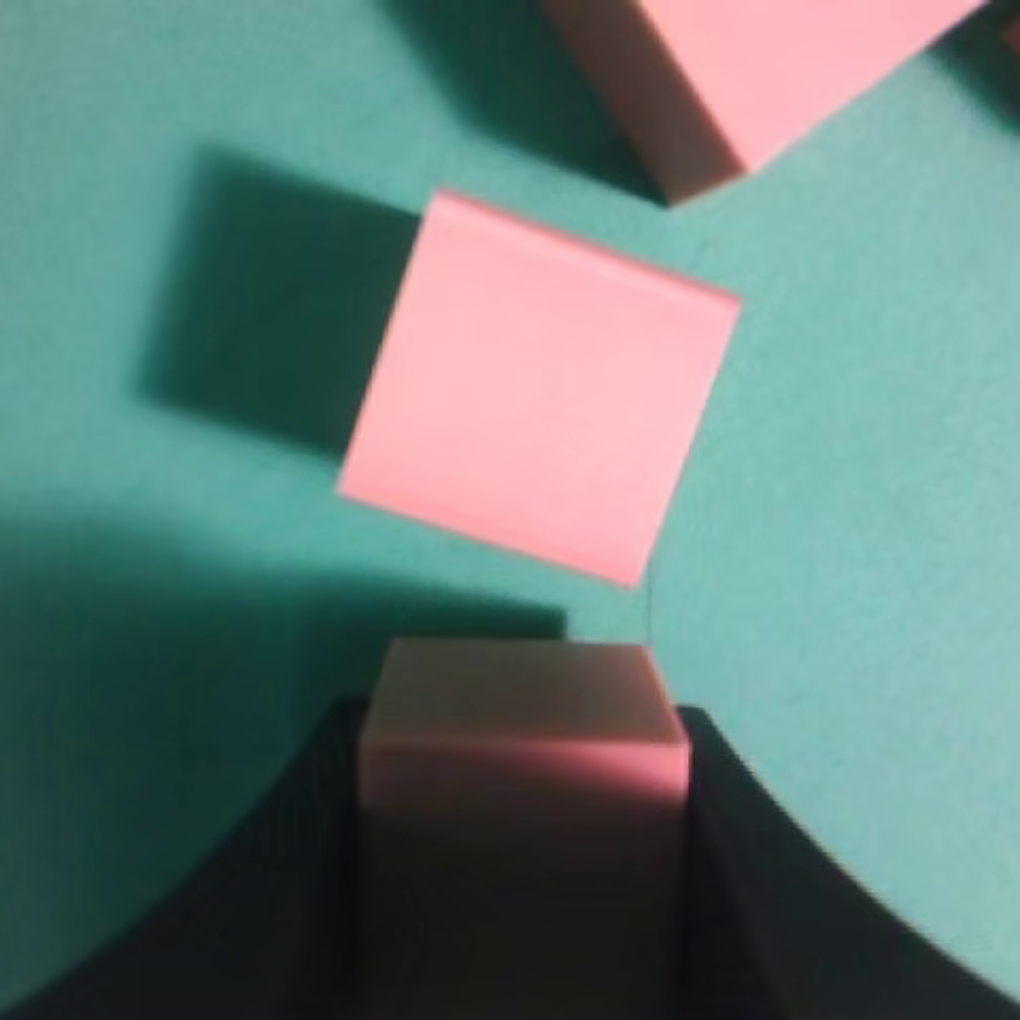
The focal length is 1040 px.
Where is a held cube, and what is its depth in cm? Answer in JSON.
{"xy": [521, 691], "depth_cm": 10.4}
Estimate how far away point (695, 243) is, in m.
0.13
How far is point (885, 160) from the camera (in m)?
0.13
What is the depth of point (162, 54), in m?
0.12
